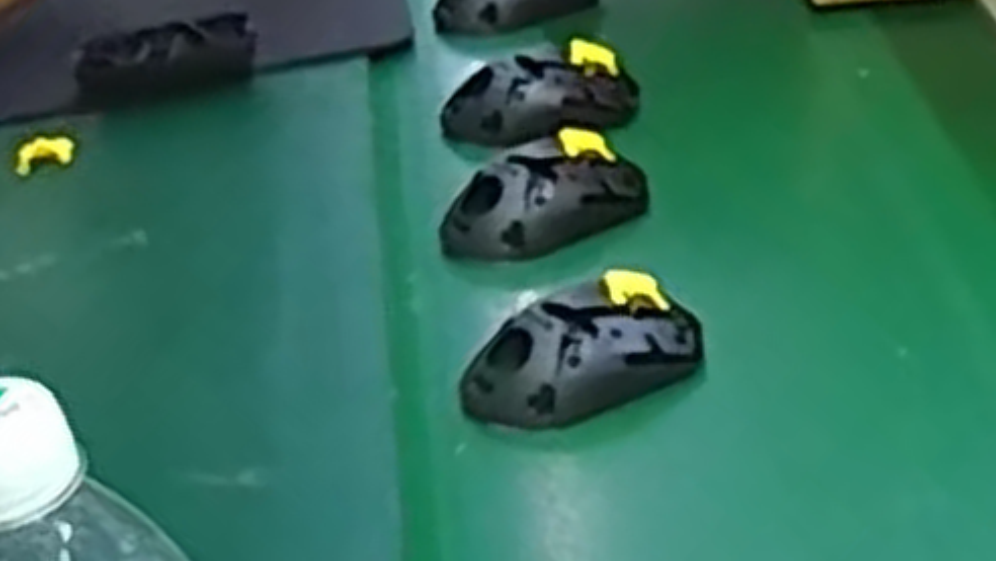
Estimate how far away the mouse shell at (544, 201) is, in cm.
82.9
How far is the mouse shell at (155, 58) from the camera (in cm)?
97.5
